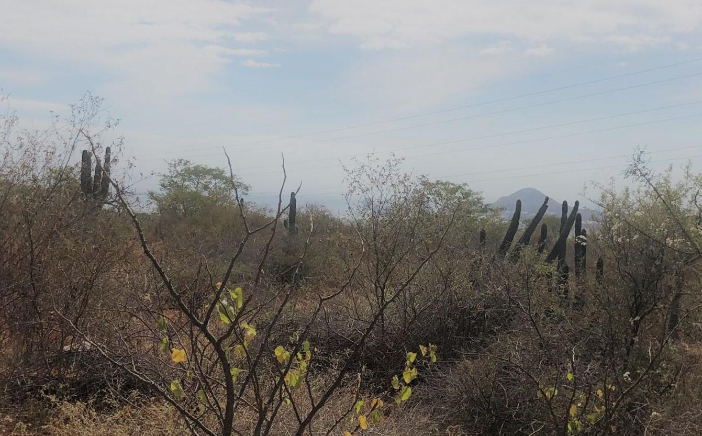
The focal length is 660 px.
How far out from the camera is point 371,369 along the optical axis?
7320 mm

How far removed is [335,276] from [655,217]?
14.8ft

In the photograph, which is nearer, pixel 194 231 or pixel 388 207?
pixel 388 207

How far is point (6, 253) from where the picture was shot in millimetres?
6529

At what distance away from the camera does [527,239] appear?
38.1 feet

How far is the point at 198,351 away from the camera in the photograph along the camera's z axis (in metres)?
5.19

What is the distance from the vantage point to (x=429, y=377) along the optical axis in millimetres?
6209

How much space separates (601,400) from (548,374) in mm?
558

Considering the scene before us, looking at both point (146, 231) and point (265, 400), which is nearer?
point (265, 400)

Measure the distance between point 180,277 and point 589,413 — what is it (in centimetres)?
536

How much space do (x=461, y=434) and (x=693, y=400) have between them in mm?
1779

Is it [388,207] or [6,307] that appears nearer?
[6,307]

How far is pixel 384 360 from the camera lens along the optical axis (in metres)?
7.17

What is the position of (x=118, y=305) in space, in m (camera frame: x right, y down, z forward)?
(-2.26, 0.86, 6.64)

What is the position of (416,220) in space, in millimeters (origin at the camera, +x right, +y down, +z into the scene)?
(823, 29, 8183)

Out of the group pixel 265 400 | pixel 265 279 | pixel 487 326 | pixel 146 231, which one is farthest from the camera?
pixel 146 231

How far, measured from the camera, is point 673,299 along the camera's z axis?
525 cm

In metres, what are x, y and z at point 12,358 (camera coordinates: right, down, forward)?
(-3.05, 1.28, 6.21)

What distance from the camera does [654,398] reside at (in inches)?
194

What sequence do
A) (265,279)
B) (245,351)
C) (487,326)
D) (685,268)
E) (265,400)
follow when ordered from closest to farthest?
(245,351)
(265,400)
(685,268)
(487,326)
(265,279)

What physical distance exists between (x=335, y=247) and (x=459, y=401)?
249 inches

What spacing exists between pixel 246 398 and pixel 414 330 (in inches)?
148

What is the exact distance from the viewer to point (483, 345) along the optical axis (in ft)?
23.0
